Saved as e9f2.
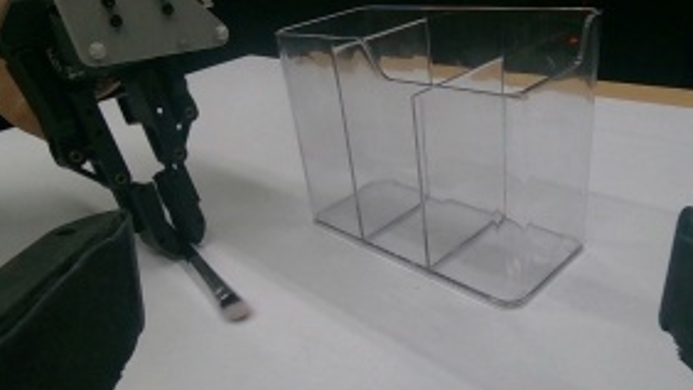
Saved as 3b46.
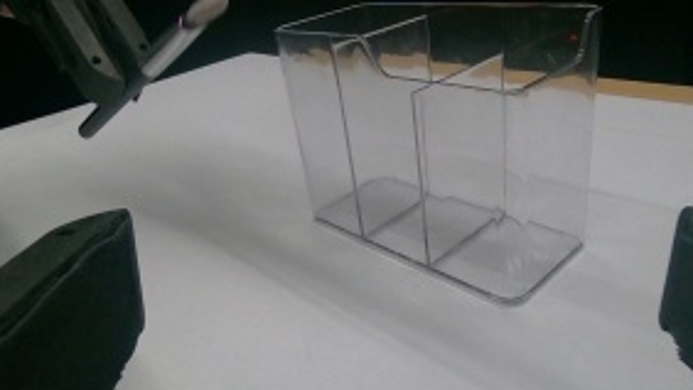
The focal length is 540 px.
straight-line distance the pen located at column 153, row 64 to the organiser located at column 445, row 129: 104 mm
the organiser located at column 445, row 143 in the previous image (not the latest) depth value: 193 mm
